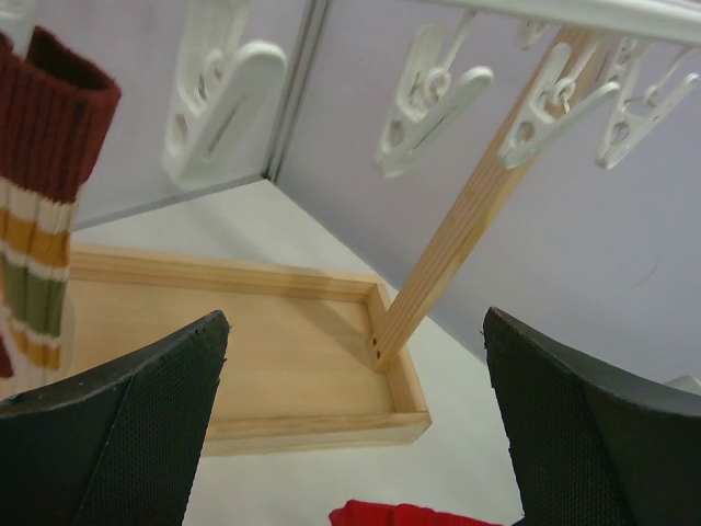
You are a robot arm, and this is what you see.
**Question:** Give me the range from the camera to pixel <535, 416>. [centimetres] Leave out the unit.
**Answer:** 10.7

**Question:** Work out how far pixel <134, 261> is from the camera's viewpoint. [centimetres] Leave out the unit.
**Answer:** 51.5

**Question:** Of pixel <263, 160> and pixel <641, 215>, which is a longer way from the camera?
**Answer:** pixel <263, 160>

**Question:** Could you estimate how far pixel <200, 364> is from the camera? [centimetres] Leave out the unit.
**Answer:** 12.4

**Question:** depth of pixel <291, 299>
[centimetres] Leave out the unit.
**Answer:** 61.4

